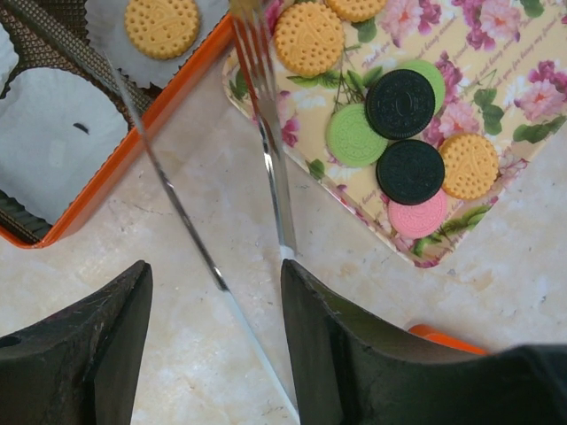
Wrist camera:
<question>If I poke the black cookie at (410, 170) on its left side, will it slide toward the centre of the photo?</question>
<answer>No</answer>
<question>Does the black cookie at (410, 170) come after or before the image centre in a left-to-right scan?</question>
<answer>After</answer>
